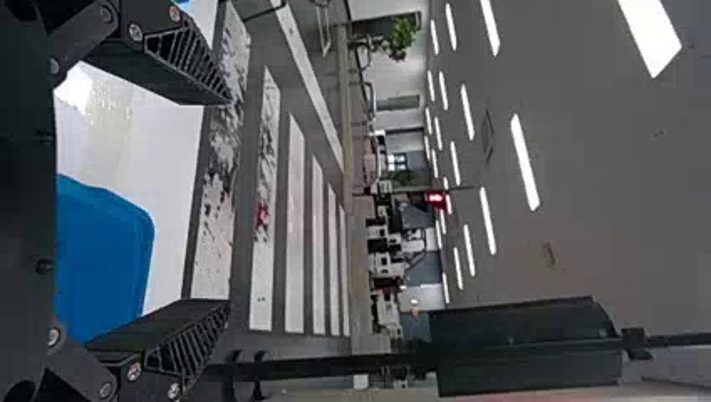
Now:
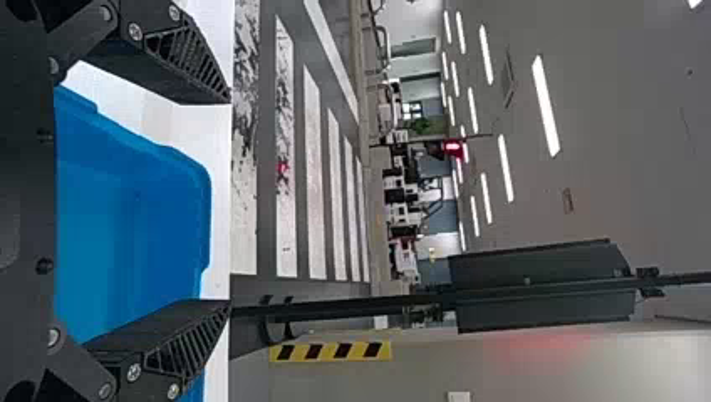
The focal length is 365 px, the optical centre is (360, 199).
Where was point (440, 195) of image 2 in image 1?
[423, 245]
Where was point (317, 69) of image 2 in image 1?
[304, 118]
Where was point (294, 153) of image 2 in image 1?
[275, 199]
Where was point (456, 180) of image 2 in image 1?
[440, 231]
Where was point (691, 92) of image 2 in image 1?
[659, 153]
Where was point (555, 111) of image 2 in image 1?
[534, 166]
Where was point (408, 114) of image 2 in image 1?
[392, 165]
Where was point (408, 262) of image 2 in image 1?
[390, 314]
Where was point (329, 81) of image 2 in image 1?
[315, 129]
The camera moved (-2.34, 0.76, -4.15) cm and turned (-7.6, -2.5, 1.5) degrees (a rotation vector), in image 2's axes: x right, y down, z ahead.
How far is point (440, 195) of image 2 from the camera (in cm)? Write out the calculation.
In image 1: (423, 245)
Lens distortion: small
Corrected for the turn = (423, 245) rotated by (7.6, 2.5, -1.5) degrees = (440, 195)
Shift in x = 440 - 440 = 0 px, too small to triangulate
Depth by eye ≈ 728.6 cm
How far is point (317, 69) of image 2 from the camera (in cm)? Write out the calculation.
In image 1: (304, 118)
Lens distortion: small
Corrected for the turn = (304, 118) rotated by (7.6, 2.5, -1.5) degrees = (316, 67)
Shift in y = 67 - 69 = -2 px, too small to triangulate
Depth by eye ≈ 443.5 cm
